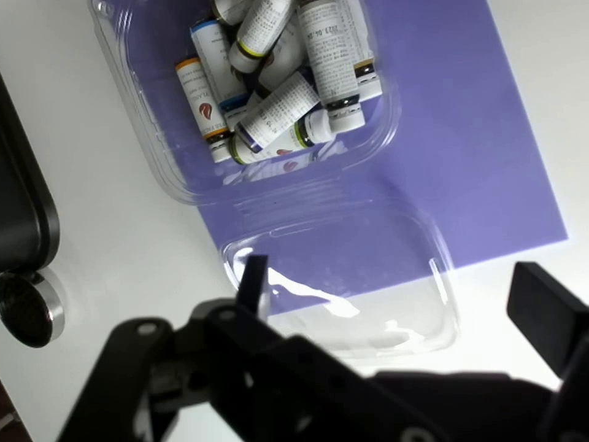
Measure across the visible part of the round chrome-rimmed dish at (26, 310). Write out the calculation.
True size: about 8.6 cm
Edge pixels: (18, 274), (42, 347)
Size in pixels = sqrt((42 - 18)^2 + (347 - 274)^2) = 77 px
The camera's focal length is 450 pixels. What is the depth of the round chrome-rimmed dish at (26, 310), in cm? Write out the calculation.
Depth = focal length * true size / size in pixels = 450 * 8.6 / 77 = 50.3 cm
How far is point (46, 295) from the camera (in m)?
0.488
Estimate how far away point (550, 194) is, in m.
0.283
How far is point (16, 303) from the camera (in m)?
0.504
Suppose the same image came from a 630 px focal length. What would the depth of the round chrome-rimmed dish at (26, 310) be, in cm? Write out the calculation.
Depth = focal length * true size / size in pixels = 630 * 8.6 / 77 = 70.4 cm
